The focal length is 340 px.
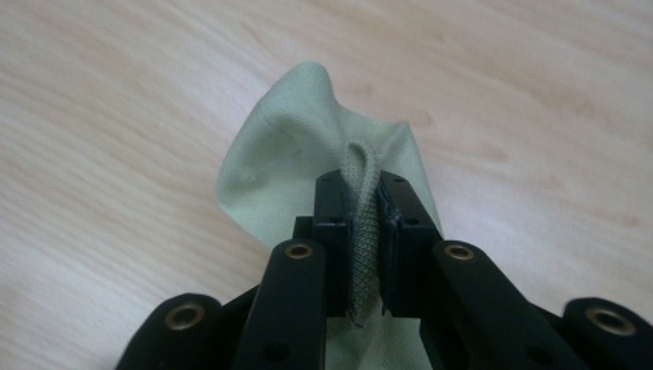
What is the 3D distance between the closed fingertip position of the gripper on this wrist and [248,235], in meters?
0.089

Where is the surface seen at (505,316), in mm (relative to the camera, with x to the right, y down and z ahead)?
(29, 21, 54)

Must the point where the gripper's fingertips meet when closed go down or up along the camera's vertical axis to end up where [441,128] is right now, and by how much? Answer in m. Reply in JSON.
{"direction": "up", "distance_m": 0.041}

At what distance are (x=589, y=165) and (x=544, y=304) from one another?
94mm

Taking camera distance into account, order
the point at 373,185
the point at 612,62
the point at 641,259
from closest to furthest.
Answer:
the point at 373,185 → the point at 641,259 → the point at 612,62

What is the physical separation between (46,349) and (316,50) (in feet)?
0.720

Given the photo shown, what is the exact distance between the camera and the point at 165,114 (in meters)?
0.200

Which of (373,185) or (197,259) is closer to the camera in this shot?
(373,185)

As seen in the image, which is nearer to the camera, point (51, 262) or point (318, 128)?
point (318, 128)

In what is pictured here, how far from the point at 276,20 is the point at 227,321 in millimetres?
214

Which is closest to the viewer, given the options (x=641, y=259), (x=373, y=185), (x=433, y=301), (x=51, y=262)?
(x=433, y=301)

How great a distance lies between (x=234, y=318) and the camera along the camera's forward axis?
0.210 feet

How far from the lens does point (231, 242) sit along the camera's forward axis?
181mm

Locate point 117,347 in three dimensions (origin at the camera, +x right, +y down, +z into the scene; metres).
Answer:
(-0.102, 0.080, 0.162)

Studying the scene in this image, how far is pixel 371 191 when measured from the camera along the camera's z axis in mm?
94

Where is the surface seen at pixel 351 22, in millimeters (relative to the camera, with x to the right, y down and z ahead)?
(18, -111, 229)

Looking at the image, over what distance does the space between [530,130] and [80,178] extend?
271 millimetres

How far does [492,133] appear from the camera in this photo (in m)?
0.210

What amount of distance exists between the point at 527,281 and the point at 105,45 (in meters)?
0.291

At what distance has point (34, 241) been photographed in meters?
0.174

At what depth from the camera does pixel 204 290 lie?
0.172m

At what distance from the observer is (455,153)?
204 millimetres

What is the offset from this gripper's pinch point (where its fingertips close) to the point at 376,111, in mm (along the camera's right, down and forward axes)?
(23, -52, 97)

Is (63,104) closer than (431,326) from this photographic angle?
No

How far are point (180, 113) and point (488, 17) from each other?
22.1 centimetres

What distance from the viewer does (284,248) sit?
7.3cm

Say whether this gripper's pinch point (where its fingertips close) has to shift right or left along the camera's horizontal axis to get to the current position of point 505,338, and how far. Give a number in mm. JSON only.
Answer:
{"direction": "right", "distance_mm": 18}
